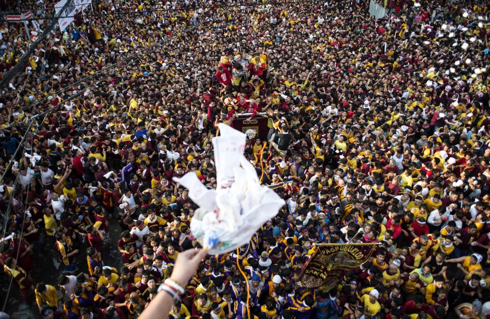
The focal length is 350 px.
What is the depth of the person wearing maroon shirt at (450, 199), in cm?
685.2
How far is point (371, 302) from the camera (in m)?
4.95
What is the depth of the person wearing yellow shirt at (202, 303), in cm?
491.0
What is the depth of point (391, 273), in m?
5.36
